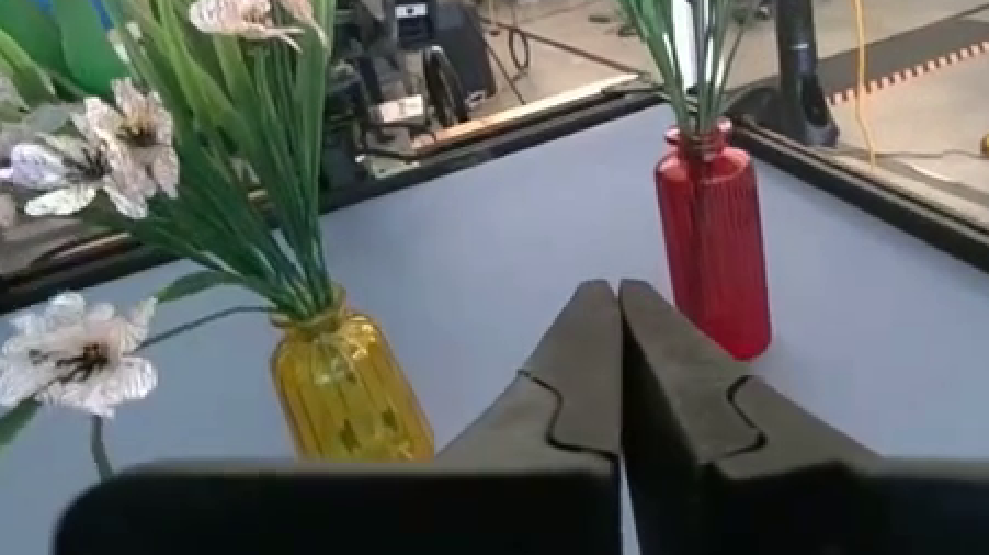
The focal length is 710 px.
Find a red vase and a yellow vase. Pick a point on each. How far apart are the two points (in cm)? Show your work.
Red vase: pixel (707, 183), depth ≈ 35.7 cm
Yellow vase: pixel (351, 409), depth ≈ 33.4 cm
Offset in the image plane ≈ 20.3 cm
Depth offset = 35.7 − 33.4 = 2.3 cm
Total distance = √(offset in the image plane² + depth offset²) = √(20.3² + 2.3²) = 20.4 cm
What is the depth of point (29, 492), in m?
0.418
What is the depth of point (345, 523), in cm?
3.5
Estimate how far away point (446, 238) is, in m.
0.625
